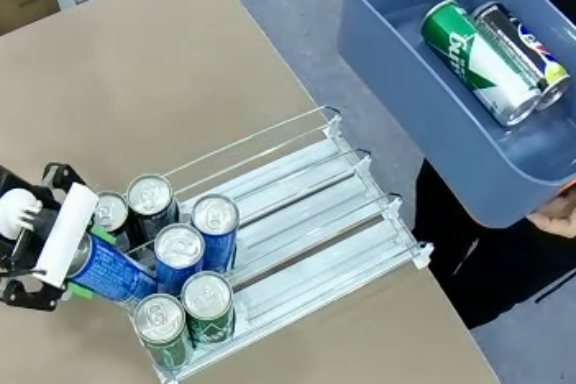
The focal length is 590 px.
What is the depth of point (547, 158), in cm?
51.9
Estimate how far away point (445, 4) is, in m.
0.528
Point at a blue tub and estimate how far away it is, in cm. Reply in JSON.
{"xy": [504, 173], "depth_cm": 44.0}
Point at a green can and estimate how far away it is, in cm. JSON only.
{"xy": [496, 82], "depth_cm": 50.6}
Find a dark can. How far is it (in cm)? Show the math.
Location: (205, 292)
Opposite edges: (184, 307), (233, 307)
Size in the image = 233 - 184 = 49 px
Actual size ≈ 4.9 cm
Distance = focal length · actual size / size in the image = 590 · 4.9 / 49 = 59.0 cm
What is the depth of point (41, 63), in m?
0.876
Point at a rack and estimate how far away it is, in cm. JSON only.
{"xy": [322, 232], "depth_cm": 77.4}
